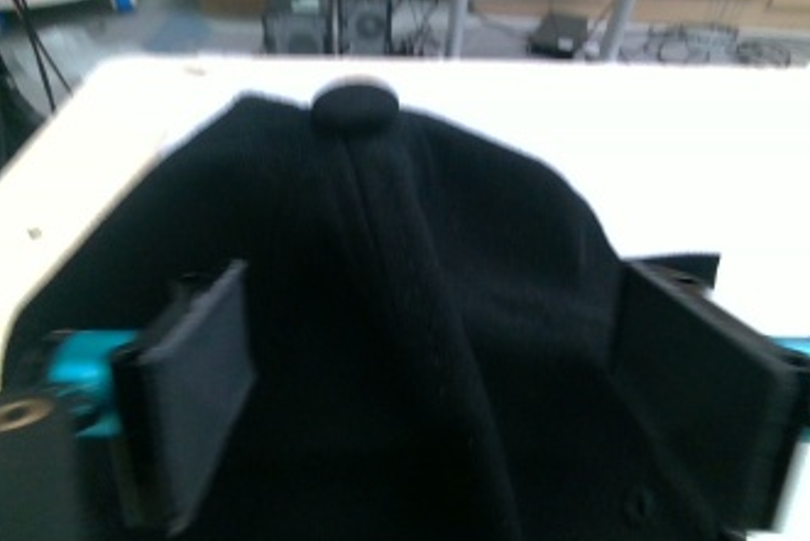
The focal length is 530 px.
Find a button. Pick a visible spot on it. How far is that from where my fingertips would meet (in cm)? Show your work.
Where the fingertips would meet: pixel (424, 301), depth ≈ 11.4 cm
Button: pixel (356, 108), depth ≈ 9.6 cm
Forward = object depth - fingertip depth = 9.6 - 11.4 = -1.8 cm
Right of the fingertips ≈ -1.4 cm
Down from the fingertips ≈ -3.6 cm
Straight-line distance = sqrt(forward^2 + right^2 + down^2) = sqrt((-1.8)^2 + (-1.4)^2 + (-3.6)^2) = 4.3 cm
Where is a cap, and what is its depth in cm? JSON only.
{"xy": [365, 211], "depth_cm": 9.1}
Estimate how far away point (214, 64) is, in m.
0.419
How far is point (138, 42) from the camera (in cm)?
210.5
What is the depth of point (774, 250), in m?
0.249
